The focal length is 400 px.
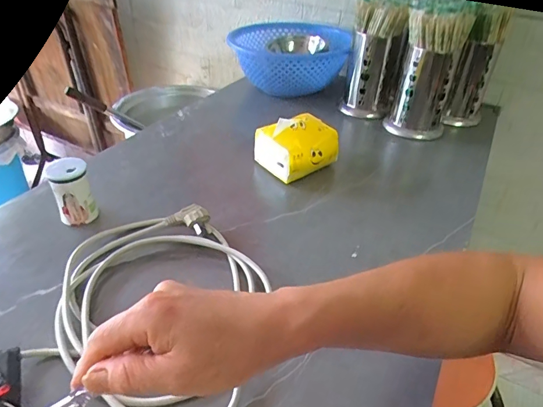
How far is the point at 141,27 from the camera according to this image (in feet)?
3.924

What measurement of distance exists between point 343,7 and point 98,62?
778 millimetres

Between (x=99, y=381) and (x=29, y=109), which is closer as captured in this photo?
(x=99, y=381)

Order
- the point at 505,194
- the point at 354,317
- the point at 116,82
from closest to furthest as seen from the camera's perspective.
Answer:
the point at 354,317, the point at 505,194, the point at 116,82

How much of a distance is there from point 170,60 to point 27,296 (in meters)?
0.970

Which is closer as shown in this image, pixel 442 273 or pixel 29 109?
pixel 442 273

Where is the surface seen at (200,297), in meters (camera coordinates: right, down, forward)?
(-0.046, 0.061, 0.257)

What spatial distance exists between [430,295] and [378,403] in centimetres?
12.5

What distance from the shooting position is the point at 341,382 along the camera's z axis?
0.364 m

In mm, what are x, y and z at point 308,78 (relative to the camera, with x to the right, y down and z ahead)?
(79, -269, 856)

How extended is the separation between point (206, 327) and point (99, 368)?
72 millimetres

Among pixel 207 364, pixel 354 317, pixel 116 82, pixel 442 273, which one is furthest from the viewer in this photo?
pixel 116 82

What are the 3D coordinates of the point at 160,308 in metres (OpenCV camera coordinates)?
(-0.068, 0.064, 0.242)

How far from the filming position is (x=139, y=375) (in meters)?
0.236

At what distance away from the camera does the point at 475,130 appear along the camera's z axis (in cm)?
85.6

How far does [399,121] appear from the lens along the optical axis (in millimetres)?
773

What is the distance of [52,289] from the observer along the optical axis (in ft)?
1.464

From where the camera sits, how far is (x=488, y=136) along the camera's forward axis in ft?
2.912

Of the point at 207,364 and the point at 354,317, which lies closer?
the point at 207,364

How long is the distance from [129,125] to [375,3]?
2.113 ft

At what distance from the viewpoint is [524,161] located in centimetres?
102.0

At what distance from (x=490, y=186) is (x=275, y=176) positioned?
0.729m

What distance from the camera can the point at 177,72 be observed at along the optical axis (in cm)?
125.8
